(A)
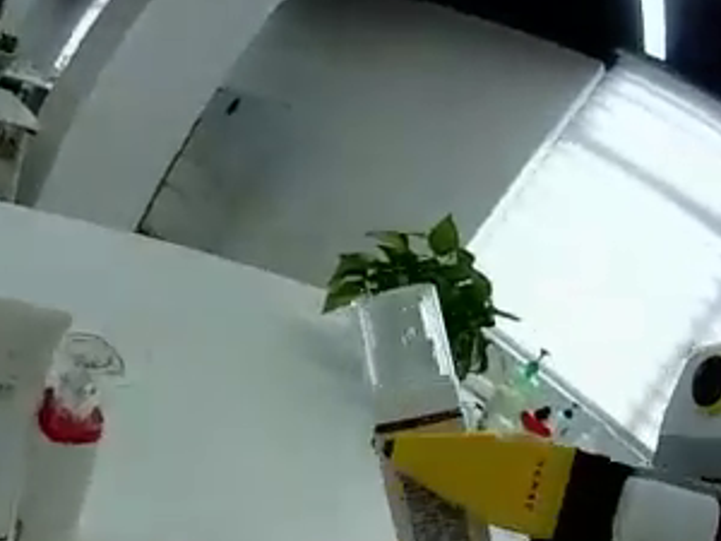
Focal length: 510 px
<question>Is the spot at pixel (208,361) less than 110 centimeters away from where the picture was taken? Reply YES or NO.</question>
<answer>YES</answer>
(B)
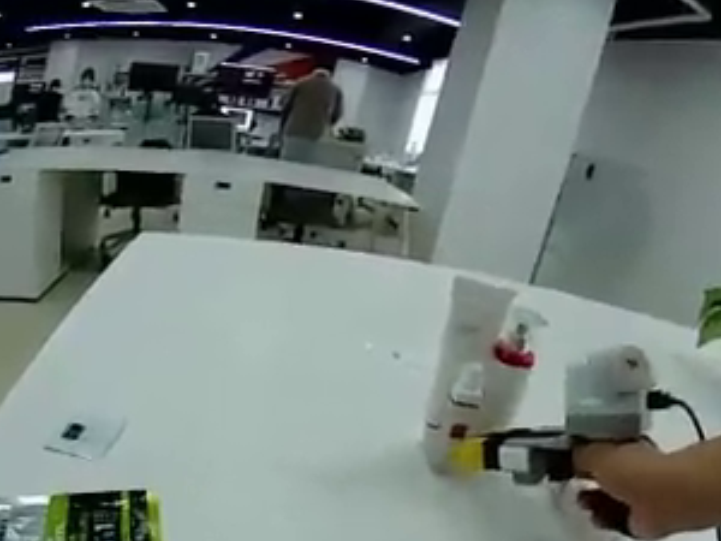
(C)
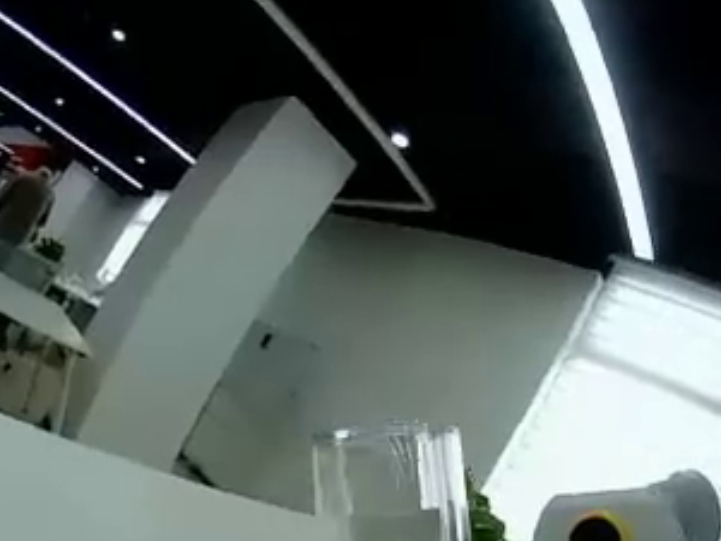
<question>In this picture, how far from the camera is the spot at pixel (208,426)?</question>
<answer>358.7 centimeters</answer>
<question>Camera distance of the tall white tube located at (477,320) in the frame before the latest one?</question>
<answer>46.0 centimeters</answer>
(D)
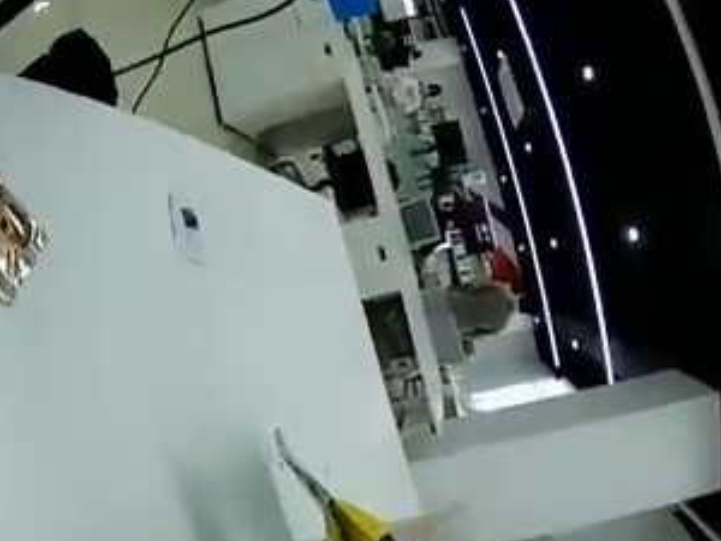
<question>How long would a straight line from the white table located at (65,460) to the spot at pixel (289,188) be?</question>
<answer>68.5 centimeters</answer>
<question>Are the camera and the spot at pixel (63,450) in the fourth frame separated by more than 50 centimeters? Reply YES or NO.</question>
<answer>NO</answer>
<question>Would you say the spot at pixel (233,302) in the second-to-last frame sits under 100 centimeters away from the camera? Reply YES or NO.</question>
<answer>NO</answer>
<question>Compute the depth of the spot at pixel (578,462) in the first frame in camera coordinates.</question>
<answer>11.8 centimeters</answer>
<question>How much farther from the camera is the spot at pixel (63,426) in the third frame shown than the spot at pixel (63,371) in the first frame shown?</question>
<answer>221.0 centimeters</answer>
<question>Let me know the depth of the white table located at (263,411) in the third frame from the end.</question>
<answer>50.8 centimeters</answer>
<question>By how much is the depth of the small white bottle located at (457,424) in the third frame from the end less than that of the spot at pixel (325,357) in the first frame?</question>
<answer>59.6 centimeters</answer>
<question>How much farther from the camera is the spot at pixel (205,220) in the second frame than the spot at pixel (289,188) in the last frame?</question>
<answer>149.7 centimeters</answer>
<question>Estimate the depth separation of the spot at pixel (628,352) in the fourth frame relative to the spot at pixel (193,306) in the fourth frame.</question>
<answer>358.9 centimeters</answer>
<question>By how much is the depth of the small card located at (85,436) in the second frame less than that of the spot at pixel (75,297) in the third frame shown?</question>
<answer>375.4 centimeters</answer>
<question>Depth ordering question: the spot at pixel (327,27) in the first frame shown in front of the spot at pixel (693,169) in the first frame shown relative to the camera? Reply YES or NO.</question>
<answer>NO</answer>
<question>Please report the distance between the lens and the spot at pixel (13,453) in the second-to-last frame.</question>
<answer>71.3 centimeters</answer>
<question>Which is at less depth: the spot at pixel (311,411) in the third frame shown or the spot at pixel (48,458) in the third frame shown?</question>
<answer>The spot at pixel (48,458) in the third frame shown</answer>
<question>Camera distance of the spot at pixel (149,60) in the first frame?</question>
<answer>228.7 centimeters</answer>
